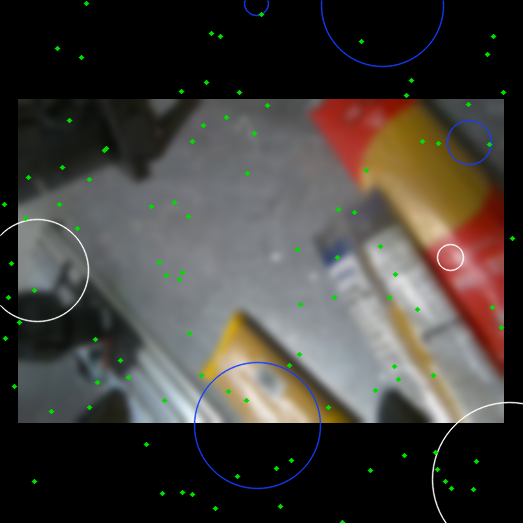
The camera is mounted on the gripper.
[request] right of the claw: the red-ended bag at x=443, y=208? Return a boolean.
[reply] True
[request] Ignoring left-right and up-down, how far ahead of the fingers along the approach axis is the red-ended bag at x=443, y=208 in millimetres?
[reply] Around 166mm.
